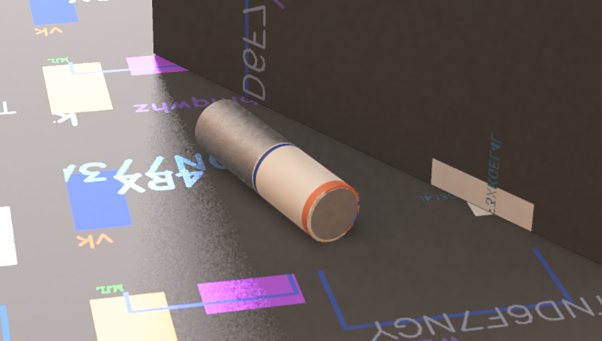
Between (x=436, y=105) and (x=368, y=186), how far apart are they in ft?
0.112

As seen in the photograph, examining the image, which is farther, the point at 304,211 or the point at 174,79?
the point at 174,79

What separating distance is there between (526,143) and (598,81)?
3.5 centimetres

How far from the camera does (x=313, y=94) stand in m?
0.512

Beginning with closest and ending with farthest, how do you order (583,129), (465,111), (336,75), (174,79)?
(583,129), (465,111), (336,75), (174,79)

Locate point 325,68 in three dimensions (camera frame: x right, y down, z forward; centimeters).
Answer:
(0.8, -3.3, 50.4)

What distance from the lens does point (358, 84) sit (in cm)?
49.6

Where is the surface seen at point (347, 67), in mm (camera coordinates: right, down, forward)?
(15, -32, 496)

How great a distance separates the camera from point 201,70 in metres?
0.551

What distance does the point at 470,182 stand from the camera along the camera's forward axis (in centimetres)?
47.4

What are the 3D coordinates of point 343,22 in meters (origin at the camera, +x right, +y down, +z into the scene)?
(0.013, -0.046, 0.491)

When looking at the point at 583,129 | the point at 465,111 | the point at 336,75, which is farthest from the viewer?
the point at 336,75

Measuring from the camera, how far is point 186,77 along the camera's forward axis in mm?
553

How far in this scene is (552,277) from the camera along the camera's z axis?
1.453 feet

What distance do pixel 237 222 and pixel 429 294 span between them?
0.066 meters

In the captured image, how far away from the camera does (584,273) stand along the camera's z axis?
0.445 metres

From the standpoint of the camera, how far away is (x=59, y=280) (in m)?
0.437

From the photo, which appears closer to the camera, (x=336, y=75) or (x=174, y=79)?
(x=336, y=75)

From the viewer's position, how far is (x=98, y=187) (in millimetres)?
483

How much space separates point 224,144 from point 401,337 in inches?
3.86

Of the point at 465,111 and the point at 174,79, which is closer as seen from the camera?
the point at 465,111

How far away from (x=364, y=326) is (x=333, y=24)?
0.115m

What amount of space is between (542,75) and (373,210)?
6.9cm
